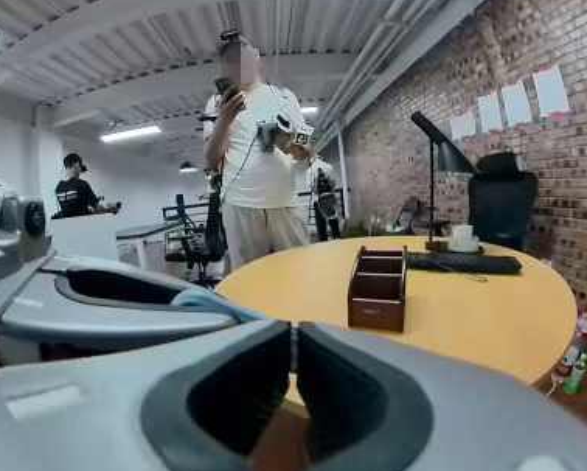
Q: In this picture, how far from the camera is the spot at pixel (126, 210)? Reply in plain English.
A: Measured from the camera, the spot at pixel (126, 210) is 14.4 ft away.
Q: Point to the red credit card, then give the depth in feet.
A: I don't see any red credit card in this image.
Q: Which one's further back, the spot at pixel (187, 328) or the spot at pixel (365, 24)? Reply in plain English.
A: Between the spot at pixel (187, 328) and the spot at pixel (365, 24), the greater distance from the camera belongs to the spot at pixel (365, 24).
